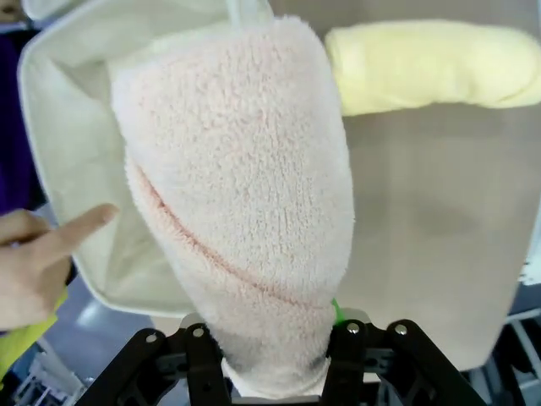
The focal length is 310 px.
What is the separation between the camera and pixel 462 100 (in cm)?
22.4

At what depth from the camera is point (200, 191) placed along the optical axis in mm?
77

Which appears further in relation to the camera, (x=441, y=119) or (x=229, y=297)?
(x=441, y=119)

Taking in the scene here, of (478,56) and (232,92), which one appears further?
(478,56)

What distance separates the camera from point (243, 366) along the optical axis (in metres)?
0.107

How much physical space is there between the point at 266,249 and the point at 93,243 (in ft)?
0.920

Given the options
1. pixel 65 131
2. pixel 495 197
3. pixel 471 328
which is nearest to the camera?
pixel 65 131

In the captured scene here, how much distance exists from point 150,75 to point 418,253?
0.363 metres

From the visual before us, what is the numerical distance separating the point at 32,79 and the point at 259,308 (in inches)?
11.53

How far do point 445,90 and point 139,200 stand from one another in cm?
24.6

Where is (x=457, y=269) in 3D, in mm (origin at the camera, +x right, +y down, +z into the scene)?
(245, 80, 343)

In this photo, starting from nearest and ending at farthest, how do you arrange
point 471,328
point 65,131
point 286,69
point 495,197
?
1. point 286,69
2. point 65,131
3. point 495,197
4. point 471,328

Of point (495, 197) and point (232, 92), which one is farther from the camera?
point (495, 197)

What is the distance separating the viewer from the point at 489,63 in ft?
0.611

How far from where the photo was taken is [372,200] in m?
0.329

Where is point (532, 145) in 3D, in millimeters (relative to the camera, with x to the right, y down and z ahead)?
(308, -73, 260)

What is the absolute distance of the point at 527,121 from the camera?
0.250 metres

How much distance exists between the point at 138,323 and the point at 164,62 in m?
2.048

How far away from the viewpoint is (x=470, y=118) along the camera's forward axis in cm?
26.9

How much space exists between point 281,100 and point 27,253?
212 mm

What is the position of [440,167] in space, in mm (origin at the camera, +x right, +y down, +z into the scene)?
(186, -45, 298)

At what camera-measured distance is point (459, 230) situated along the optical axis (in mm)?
322

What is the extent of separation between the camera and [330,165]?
0.080 metres
